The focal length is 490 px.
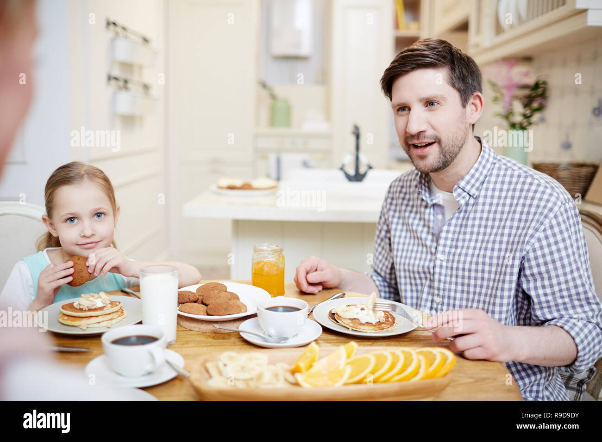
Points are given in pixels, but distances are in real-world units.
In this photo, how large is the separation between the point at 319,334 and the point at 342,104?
12.7 ft

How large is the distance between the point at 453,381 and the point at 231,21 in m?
4.29

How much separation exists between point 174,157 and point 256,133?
812 mm

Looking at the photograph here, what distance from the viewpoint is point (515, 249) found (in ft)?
3.69

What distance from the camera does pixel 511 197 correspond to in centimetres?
118

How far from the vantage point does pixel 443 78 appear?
1227 mm

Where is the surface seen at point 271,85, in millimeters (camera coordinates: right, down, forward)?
(-309, -1405, 5027)

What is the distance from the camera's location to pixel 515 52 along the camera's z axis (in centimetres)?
252

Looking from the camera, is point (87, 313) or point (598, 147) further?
point (598, 147)

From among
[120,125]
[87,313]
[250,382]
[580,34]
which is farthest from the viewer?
[120,125]

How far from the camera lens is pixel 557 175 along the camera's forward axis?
77.7 inches

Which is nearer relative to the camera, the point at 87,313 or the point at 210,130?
the point at 87,313

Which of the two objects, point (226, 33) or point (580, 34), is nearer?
point (580, 34)

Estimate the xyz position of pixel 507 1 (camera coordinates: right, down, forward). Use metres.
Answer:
(1.05, -1.11, 2.46)

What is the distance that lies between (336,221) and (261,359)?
1401mm

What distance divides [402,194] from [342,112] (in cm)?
325

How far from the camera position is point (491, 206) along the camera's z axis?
3.94 feet

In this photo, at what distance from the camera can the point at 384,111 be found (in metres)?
4.53

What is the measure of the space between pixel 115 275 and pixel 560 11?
1.83 metres

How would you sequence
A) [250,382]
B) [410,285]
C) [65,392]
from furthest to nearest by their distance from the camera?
[410,285] > [250,382] > [65,392]

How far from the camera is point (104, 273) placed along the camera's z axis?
3.52 ft

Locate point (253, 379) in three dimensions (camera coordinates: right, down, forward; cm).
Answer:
(-7, 22, 67)

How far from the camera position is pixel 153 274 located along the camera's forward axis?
842mm
